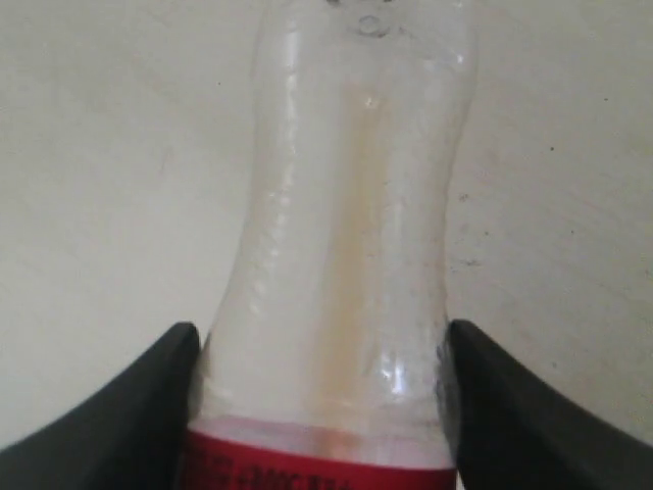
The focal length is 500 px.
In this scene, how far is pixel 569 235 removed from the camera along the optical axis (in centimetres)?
19.4

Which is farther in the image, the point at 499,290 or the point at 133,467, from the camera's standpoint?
the point at 499,290

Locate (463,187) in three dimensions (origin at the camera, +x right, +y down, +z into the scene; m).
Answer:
(0.056, -0.014, 0.207)

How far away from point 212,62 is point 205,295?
0.373ft

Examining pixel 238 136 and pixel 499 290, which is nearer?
pixel 499 290

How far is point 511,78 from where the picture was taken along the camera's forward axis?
0.213 m

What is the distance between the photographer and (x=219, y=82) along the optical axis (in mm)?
245

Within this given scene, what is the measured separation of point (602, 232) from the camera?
0.192 meters

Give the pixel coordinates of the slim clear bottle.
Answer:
(352,204)

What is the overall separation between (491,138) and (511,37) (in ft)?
0.153

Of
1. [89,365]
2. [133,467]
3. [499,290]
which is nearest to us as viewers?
[133,467]

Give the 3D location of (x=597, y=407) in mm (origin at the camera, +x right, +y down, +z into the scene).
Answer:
(96, 66, 180)

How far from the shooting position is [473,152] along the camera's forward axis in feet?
0.686

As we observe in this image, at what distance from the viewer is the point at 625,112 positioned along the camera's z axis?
0.660 ft

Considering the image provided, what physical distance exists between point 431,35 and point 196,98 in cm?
11.4

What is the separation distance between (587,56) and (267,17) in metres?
0.141

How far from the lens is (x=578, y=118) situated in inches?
8.01

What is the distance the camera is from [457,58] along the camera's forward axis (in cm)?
21.6
